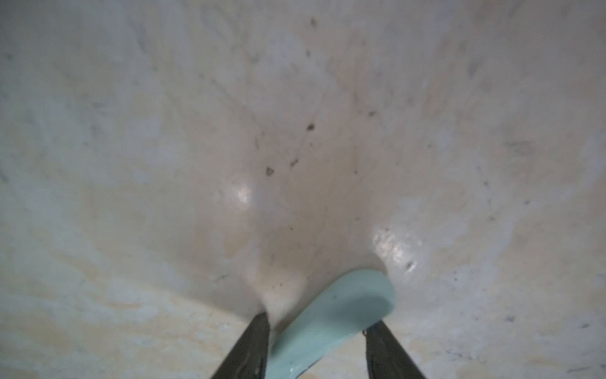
Before approaching the mint-green knife @ (331, 315), the arm must first move 9 millimetres to the right and 14 millimetres up.
The mint-green knife @ (331, 315) lies at roughly 82 millimetres from the camera.
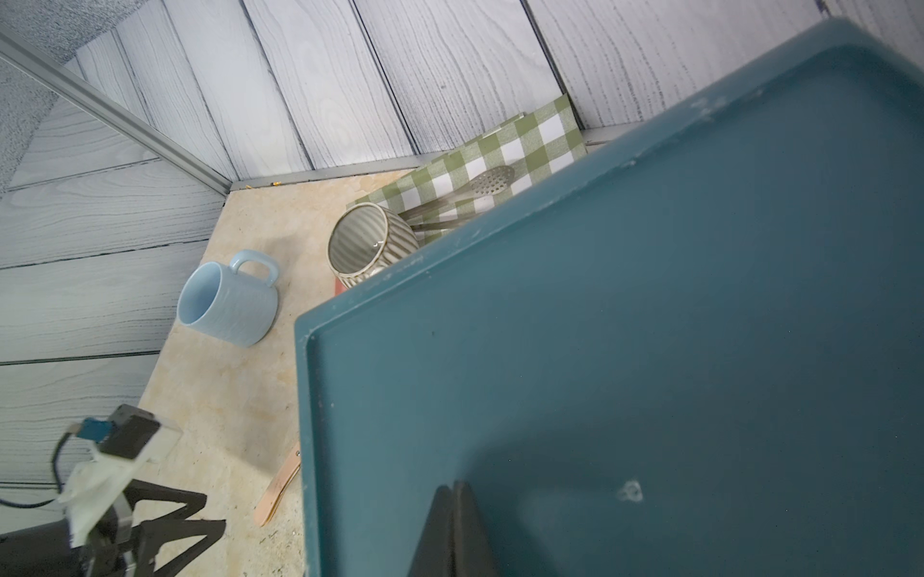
Before approaching the perforated metal spoon @ (492, 179), the arm must first move 39 millimetres to the right and 32 millimetres up.
The perforated metal spoon @ (492, 179) lies at roughly 403 millimetres from the camera.
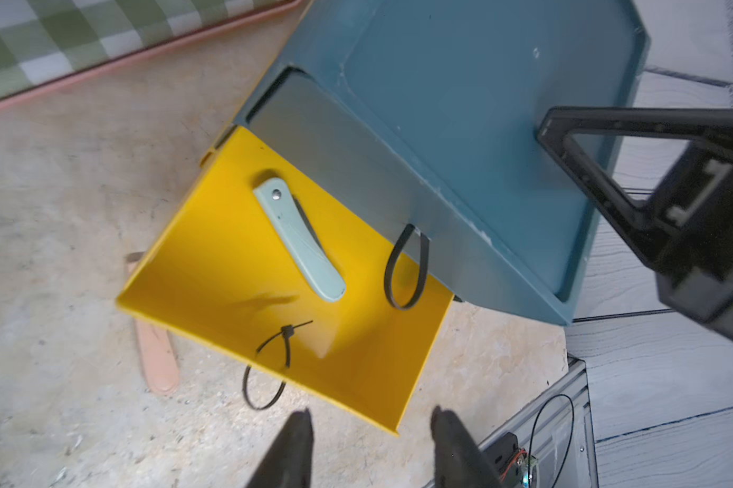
The yellow drawer @ (196, 284) lies at roughly 224 millimetres from the camera.
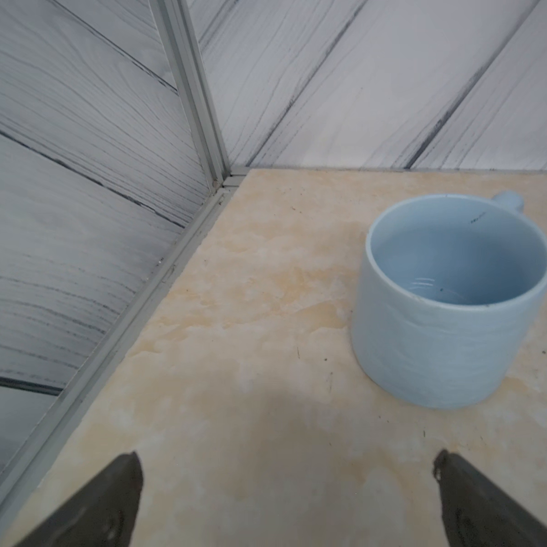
The pale blue mug lies at roughly 140 millimetres from the camera.
